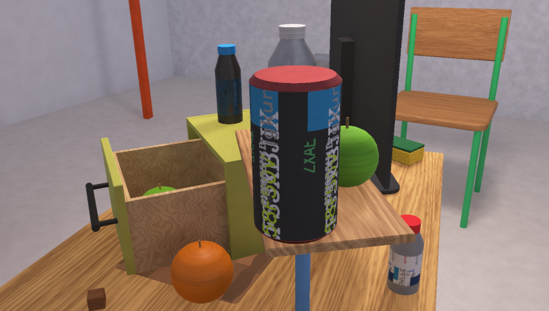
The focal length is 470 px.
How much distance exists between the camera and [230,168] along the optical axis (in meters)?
0.658

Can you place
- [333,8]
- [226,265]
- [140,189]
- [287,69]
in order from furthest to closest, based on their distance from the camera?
[333,8] → [140,189] → [226,265] → [287,69]

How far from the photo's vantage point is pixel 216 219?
0.695 m

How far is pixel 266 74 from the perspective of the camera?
329mm

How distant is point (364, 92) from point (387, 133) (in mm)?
156

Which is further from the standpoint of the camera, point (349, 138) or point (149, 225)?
point (149, 225)

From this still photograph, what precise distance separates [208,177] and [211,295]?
1.036 ft

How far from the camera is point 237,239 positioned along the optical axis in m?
0.704

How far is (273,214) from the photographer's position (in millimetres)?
342

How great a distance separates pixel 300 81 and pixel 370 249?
48.8 centimetres

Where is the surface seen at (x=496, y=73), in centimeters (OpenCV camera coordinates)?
(97.5, -36.0, 206.3)

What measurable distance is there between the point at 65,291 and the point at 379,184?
0.582 m

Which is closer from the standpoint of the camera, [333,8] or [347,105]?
[347,105]

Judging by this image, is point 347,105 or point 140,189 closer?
point 140,189

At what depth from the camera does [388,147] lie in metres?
0.680

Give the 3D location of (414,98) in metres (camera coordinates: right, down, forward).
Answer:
(0.641, -0.260, 2.157)

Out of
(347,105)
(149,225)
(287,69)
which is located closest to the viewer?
(287,69)

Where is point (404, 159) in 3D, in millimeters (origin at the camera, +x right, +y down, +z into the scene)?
(288, 9, 1037)

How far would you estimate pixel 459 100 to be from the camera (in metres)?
2.114

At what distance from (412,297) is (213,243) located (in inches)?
10.88

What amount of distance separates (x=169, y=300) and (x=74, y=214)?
1.696 metres

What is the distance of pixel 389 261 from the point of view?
0.636 metres

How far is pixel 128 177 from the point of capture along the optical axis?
2.686 feet
